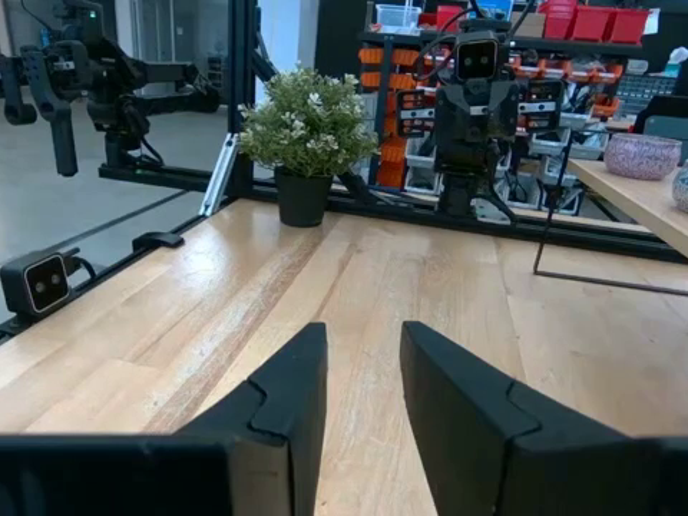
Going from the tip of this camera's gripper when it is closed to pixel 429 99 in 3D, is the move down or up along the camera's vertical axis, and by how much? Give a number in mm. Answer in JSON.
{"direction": "up", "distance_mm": 220}

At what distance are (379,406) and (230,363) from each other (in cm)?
12.4

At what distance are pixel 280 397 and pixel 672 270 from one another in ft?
2.463

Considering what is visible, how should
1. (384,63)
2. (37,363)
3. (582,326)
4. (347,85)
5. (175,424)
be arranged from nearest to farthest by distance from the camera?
1. (175,424)
2. (37,363)
3. (582,326)
4. (347,85)
5. (384,63)

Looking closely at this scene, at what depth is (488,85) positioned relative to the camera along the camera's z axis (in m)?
0.546

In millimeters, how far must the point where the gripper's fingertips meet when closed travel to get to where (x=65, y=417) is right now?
284

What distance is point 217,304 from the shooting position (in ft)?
1.488

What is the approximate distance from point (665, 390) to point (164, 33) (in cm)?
516.6

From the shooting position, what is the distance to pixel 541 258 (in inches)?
25.72

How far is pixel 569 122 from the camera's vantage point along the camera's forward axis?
2.071 m

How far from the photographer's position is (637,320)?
509 mm

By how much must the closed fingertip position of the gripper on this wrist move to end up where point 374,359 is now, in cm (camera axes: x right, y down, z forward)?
(2.2, 6.7, 28.7)

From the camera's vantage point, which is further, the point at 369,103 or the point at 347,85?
the point at 369,103

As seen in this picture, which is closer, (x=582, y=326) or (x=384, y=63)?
(x=582, y=326)

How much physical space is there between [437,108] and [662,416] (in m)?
0.379

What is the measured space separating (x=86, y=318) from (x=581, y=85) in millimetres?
2220

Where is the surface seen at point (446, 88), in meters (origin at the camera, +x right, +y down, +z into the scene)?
(0.116, -0.194, 0.534)

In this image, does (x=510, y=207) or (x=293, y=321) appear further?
(x=510, y=207)

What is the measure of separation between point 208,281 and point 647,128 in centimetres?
213.3

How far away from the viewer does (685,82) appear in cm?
397.8

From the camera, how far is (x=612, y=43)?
1.973m

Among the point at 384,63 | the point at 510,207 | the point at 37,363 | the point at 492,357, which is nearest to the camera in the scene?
the point at 37,363

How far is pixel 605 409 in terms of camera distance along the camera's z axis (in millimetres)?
367

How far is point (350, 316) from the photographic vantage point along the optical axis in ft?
1.505

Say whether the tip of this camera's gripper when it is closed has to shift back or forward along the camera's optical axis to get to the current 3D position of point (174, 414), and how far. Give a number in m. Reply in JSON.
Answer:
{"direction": "forward", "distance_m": 0.203}

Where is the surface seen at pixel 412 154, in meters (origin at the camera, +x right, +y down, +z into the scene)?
(0.339, -0.521, 2.344)

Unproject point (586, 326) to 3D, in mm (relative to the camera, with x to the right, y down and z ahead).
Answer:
(249, 70, 487)
